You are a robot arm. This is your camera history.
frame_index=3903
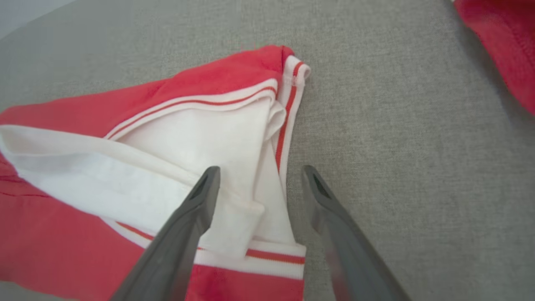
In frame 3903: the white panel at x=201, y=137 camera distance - 4.4 inches
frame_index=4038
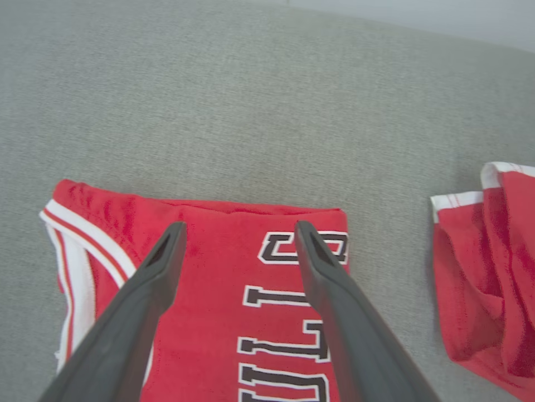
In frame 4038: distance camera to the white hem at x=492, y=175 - 8.4 inches
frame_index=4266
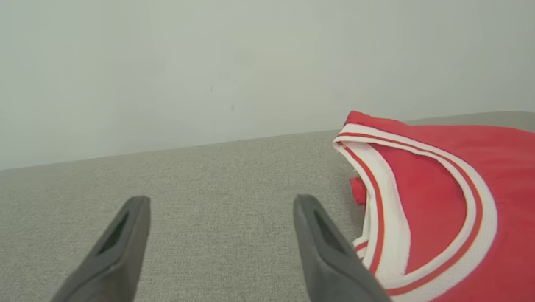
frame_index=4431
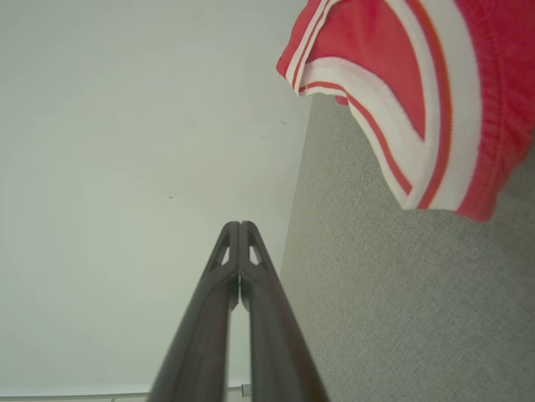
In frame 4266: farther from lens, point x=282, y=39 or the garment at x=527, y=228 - point x=282, y=39
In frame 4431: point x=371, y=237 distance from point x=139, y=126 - 18.5 inches
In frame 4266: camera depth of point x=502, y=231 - 7.9 inches
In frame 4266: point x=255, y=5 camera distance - 21.8 inches
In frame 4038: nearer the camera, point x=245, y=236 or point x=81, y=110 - point x=245, y=236
